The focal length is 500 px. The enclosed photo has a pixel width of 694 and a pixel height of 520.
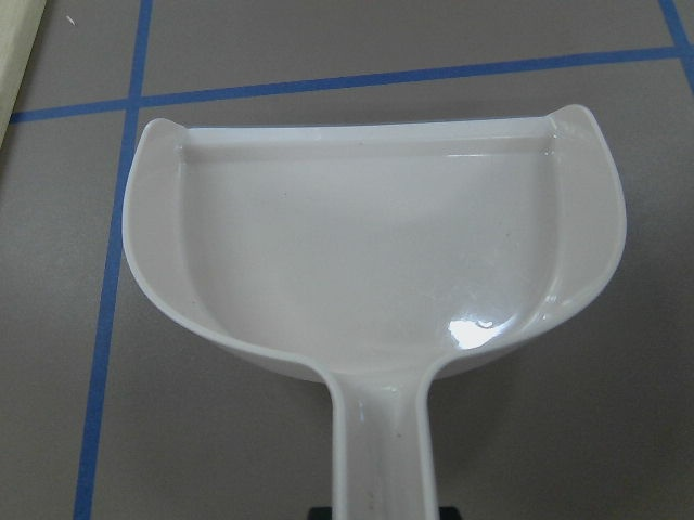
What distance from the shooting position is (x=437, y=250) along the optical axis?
0.873ft

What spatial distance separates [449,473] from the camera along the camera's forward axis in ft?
0.870

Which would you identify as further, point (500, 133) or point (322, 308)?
point (500, 133)

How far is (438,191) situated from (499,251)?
0.151 ft

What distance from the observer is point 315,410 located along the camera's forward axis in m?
0.282

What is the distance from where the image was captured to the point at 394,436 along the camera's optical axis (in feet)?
0.495

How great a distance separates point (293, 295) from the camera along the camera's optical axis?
0.259 metres

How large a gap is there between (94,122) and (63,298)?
0.134 m

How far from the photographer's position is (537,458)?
0.264m

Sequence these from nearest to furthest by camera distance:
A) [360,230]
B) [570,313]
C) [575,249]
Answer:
1. [570,313]
2. [575,249]
3. [360,230]

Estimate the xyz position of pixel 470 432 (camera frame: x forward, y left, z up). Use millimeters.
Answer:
(271, -66, -91)

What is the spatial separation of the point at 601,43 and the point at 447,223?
0.653 ft

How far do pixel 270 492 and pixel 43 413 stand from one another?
0.144 m

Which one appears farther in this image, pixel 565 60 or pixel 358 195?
pixel 565 60

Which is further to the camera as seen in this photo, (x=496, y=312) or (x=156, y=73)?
(x=156, y=73)

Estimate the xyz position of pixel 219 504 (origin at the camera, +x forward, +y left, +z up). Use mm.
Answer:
(270, 69, -130)

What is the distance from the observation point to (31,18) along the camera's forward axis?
1.310 ft

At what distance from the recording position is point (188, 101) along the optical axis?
0.367 metres

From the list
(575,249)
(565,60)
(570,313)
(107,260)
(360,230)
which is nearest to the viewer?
(570,313)

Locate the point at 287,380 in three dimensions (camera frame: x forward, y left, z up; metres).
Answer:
(0.290, 0.034, -0.068)

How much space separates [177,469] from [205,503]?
24mm

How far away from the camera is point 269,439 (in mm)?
280

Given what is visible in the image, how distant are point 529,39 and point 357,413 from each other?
1.042ft
